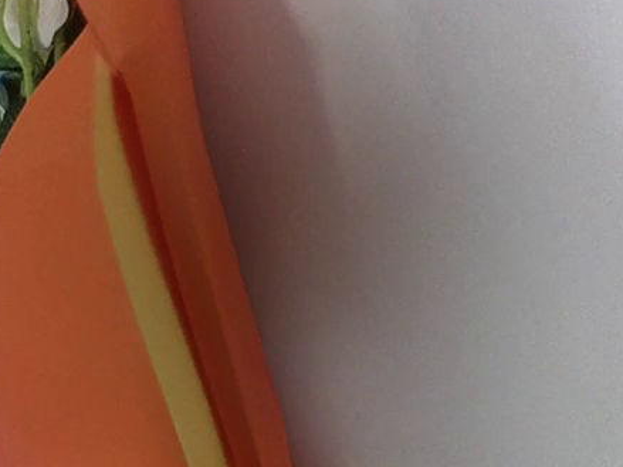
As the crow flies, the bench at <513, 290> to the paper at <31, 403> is 143 millimetres.
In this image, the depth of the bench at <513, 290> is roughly 98 millimetres.
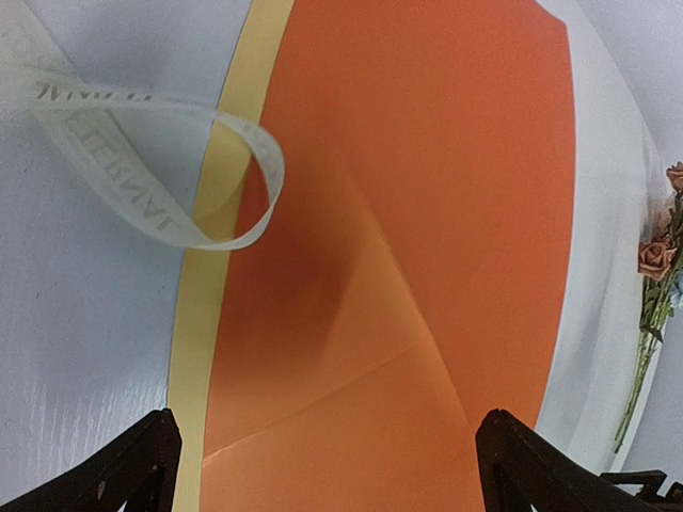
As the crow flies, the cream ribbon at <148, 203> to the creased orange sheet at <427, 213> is 133 millimetres.
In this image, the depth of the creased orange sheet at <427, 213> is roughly 184 millimetres.
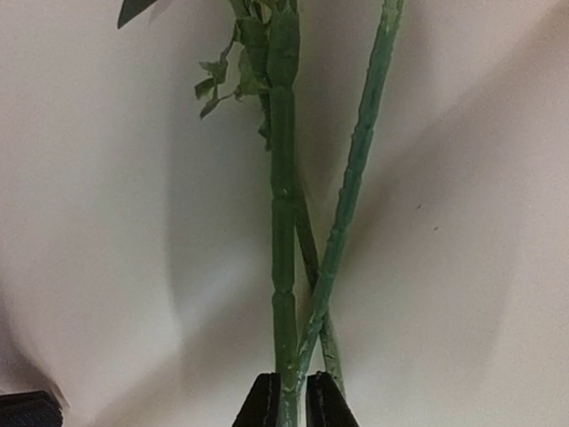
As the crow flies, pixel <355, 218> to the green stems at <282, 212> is 21 millimetres.
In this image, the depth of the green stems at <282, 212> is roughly 107 millimetres.
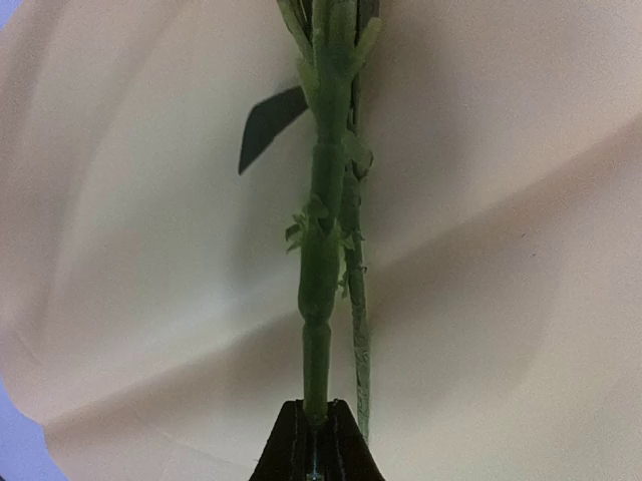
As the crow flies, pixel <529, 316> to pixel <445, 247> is 43 millimetres.
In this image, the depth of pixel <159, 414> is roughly 143 millimetres.
